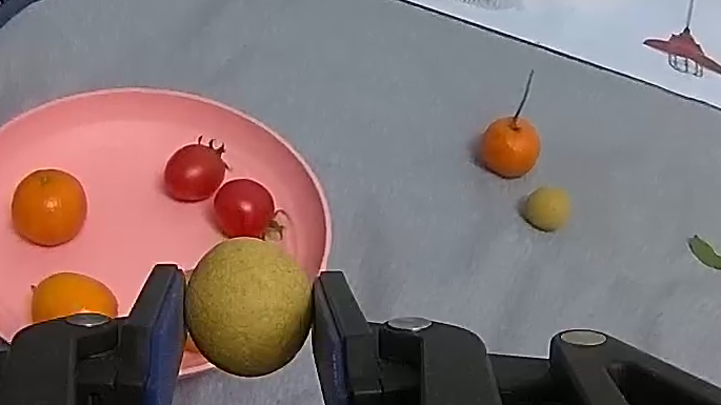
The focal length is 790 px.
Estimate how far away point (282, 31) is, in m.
0.590
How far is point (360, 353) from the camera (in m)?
0.105
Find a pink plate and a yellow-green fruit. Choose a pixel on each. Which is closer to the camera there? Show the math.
Pink plate: at (114, 141), depth ≈ 46.5 cm
Yellow-green fruit: at (248, 292), depth ≈ 13.6 cm
Comparison: 13.6 < 46.5
Closer to the camera: yellow-green fruit
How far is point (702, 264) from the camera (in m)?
0.425
